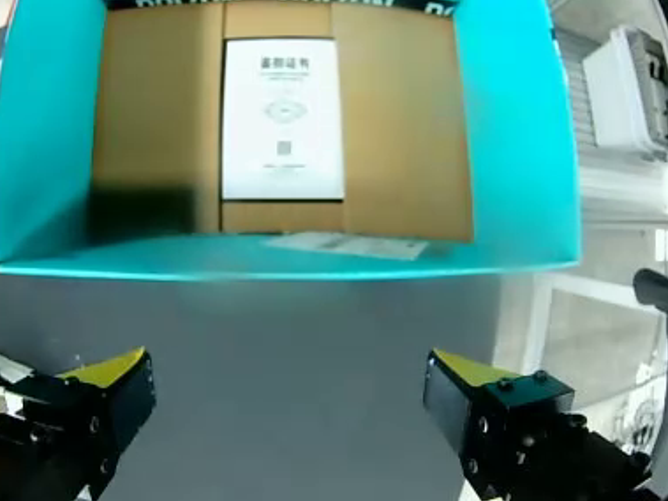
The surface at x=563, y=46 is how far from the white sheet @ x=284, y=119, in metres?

1.326 m

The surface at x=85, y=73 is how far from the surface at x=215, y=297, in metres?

0.261 m

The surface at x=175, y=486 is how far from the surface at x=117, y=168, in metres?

0.368 m

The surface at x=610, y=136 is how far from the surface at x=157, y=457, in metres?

1.521 m

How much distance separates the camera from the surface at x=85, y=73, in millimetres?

275 mm

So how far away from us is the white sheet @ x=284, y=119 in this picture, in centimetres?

33.6 cm

